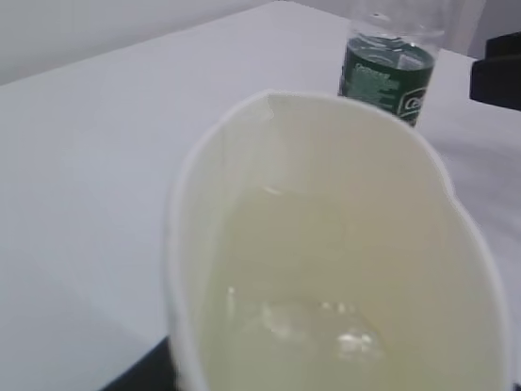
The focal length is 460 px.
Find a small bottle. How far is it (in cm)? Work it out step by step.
Location: (397, 35)
Opposite edges: (346, 47), (433, 63)
Apparent span = √((433 − 346)² + (63 − 47)²) = 88 px
True span ≈ 5.8 cm
Distance = focal length × true span / apparent span = 460 × 5.8 / 88 = 30.3 cm
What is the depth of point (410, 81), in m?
0.30
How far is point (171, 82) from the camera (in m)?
0.40
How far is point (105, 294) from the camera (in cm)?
22.2
